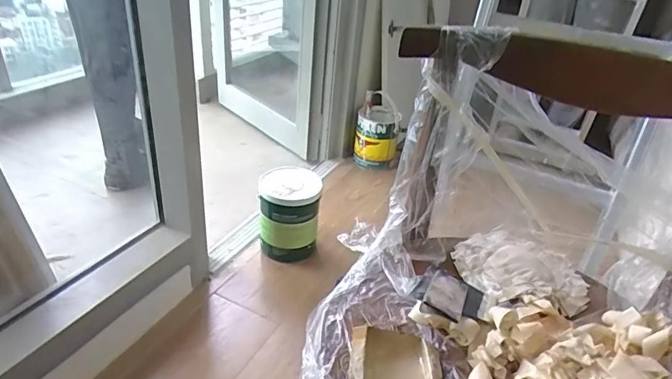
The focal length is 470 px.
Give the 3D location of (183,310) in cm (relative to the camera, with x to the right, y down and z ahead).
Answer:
(-37.6, 29.7, 115.0)

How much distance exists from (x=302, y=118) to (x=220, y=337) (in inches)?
43.90

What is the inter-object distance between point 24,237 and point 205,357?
1.515 ft

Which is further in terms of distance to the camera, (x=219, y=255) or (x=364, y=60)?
(x=364, y=60)

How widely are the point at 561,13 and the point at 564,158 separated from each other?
0.57 meters

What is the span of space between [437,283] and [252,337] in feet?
2.06

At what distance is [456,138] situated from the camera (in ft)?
2.11

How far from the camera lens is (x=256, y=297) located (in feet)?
3.92

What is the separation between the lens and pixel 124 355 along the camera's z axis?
3.508 ft

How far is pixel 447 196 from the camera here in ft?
2.49

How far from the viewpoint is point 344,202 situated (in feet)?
5.26

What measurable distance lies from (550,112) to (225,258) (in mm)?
1634

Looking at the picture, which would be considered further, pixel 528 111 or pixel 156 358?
pixel 528 111

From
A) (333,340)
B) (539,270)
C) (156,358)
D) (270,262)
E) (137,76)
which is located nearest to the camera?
(333,340)

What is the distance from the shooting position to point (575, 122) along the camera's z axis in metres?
2.01

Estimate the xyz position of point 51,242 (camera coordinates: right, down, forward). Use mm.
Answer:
(-849, 159, 1391)

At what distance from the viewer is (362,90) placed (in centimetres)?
196.6

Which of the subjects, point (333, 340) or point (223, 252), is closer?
point (333, 340)

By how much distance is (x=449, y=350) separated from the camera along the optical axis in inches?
21.87

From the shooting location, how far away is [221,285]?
1.23m

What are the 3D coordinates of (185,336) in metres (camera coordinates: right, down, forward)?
(-0.354, 0.347, 1.101)

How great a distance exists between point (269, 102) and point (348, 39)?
26.08 inches

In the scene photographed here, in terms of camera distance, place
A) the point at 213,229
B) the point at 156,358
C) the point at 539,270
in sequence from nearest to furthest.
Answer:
the point at 539,270 → the point at 156,358 → the point at 213,229
